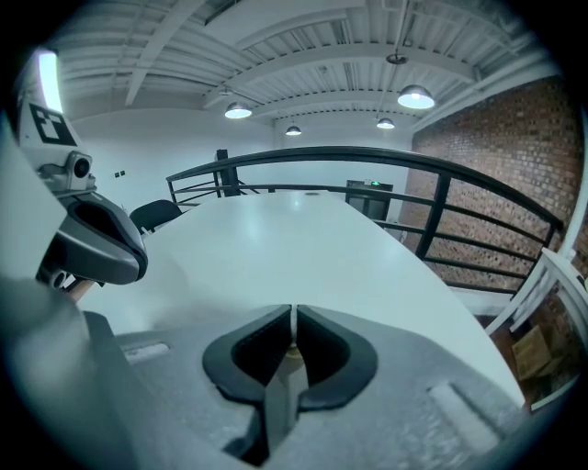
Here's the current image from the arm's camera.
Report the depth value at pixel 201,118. 2.460 metres
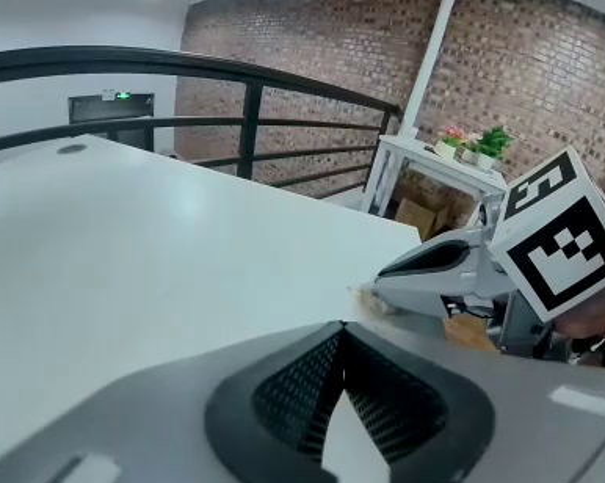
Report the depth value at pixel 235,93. 3.401 metres
